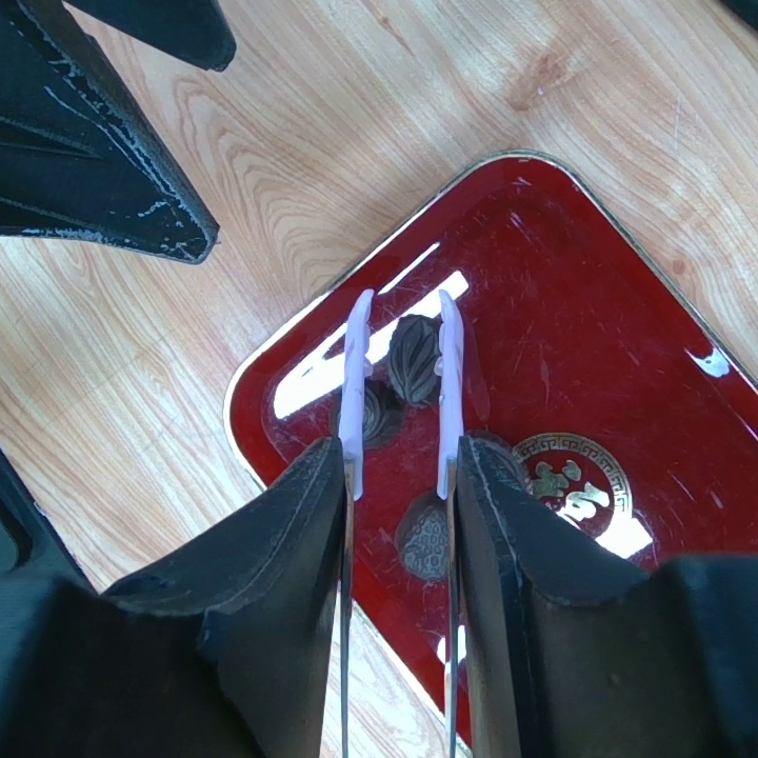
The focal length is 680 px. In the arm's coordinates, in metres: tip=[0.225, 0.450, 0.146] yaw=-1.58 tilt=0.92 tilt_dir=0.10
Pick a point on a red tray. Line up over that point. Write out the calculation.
Red tray: pixel (609, 387)
Going straight down, the gripper lands at: (443, 428)
Error right in the picture ≈ 0.065 m
Error up in the picture ≈ 0.016 m
Picture right, in the arm's axes = (cos(yaw), sin(yaw)) = (cos(-1.58), sin(-1.58)) = (-0.009, -1.000)
Picture up, in the arm's axes = (-sin(yaw), cos(yaw)) = (1.000, -0.009)
Move = error right × picture right + error up × picture up = 0.065 × (-0.009, -1.000) + 0.016 × (1.000, -0.009) = (0.015, -0.065) m
Target = tip + move = (0.225, 0.450) + (0.015, -0.065) = (0.240, 0.385) m
Distance to move = √(0.015² + (-0.065)²) = 0.067 m
Lined up before the move (within 0.02 m)? 0.067 ≥ 0.02, so no
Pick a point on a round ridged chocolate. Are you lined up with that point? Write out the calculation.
Round ridged chocolate: pixel (412, 354)
Going straight down, the gripper lands at: (443, 428)
Error right in the picture ≈ -0.009 m
Error up in the picture ≈ 0.029 m
Picture right, in the arm's axes = (cos(yaw), sin(yaw)) = (cos(-1.58), sin(-1.58)) = (-0.009, -1.000)
Picture up, in the arm's axes = (-sin(yaw), cos(yaw)) = (1.000, -0.009)
Move = error right × picture right + error up × picture up = -0.009 × (-0.009, -1.000) + 0.029 × (1.000, -0.009) = (0.029, 0.009) m
Target = tip + move = (0.225, 0.450) + (0.029, 0.009) = (0.254, 0.459) m
Distance to move = √(0.029² + 0.009²) = 0.030 m
Lined up (within 0.02 m)? 0.030 ≥ 0.02, so no
